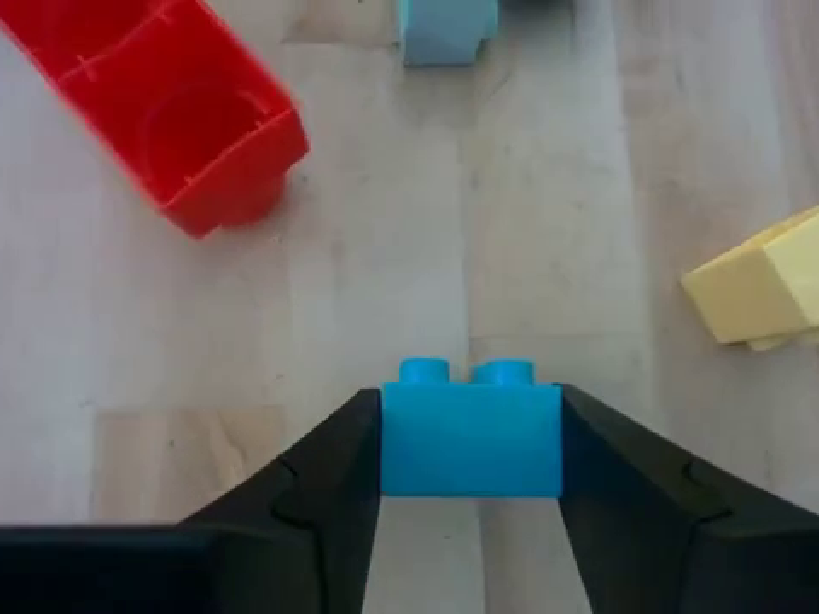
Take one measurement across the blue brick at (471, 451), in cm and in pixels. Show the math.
Actual size: about 1.8 cm
Edges: (471, 494), (472, 382)
Size in pixels = sqrt((472 - 471)^2 + (494 - 382)^2) = 112 px
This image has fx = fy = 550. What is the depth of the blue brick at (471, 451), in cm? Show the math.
Distance from the camera = focal length * actual size / size in pixels = 550 * 1.8 / 112 = 8.8 cm
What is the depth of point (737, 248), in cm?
13.2
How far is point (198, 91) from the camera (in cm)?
11.2
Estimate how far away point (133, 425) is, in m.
0.124
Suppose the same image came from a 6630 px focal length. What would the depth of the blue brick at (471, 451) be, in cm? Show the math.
Distance from the camera = focal length * actual size / size in pixels = 6630 * 1.8 / 112 = 106.6 cm
